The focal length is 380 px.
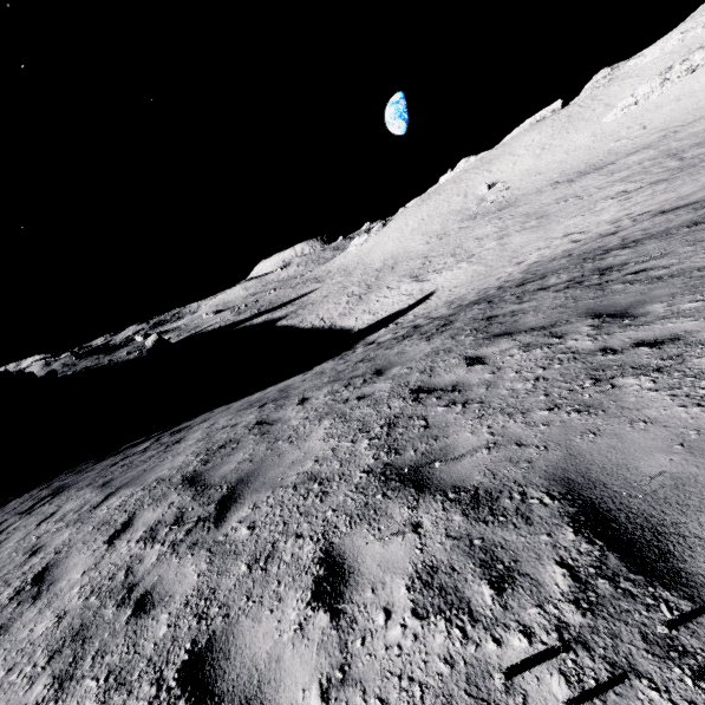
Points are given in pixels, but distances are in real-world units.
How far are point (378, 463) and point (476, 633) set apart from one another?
2.14 m

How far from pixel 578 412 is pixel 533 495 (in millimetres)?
1200

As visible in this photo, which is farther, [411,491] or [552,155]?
[552,155]

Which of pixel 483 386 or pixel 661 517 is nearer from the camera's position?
pixel 661 517

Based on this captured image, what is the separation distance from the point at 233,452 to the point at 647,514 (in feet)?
19.9

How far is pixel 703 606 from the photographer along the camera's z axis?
1751mm

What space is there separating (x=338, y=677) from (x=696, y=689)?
1.68 meters

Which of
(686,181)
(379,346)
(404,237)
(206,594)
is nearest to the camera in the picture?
(206,594)

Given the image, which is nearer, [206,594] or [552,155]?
[206,594]

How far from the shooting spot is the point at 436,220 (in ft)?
223

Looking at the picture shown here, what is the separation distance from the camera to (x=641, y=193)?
884 inches

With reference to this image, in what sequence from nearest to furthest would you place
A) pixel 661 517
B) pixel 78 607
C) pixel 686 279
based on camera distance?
pixel 661 517, pixel 78 607, pixel 686 279

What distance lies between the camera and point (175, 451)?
30.5 feet

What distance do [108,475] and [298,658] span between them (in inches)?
379

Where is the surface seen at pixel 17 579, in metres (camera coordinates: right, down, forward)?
(-4.71, 3.18, 5.30)

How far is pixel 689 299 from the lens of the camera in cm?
475

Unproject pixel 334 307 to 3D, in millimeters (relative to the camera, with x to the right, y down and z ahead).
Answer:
(-2472, -6273, 52564)

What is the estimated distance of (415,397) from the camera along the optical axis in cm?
560

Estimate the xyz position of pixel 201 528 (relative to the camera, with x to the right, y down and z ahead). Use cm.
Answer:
(-177, 206, 444)

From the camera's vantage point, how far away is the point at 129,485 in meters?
7.47

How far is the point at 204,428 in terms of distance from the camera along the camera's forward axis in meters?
11.3

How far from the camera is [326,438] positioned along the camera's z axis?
549cm

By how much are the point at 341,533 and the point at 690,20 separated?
91.2 meters
